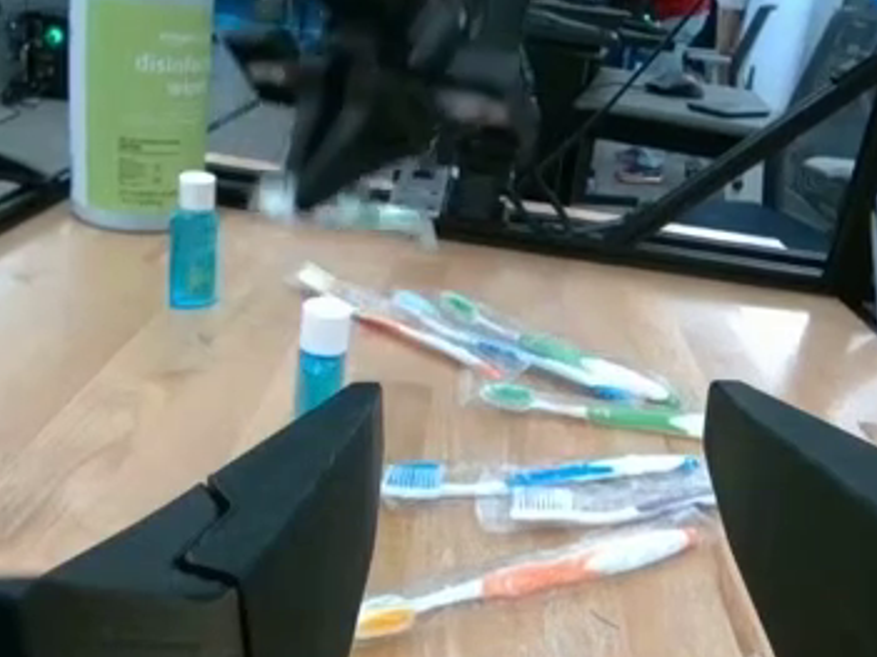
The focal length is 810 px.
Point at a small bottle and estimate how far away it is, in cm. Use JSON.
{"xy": [196, 223], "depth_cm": 52.7}
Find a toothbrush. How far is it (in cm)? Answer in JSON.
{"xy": [618, 555], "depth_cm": 36.5}
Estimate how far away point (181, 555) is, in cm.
6.2
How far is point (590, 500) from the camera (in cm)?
40.2
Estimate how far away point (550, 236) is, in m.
0.76
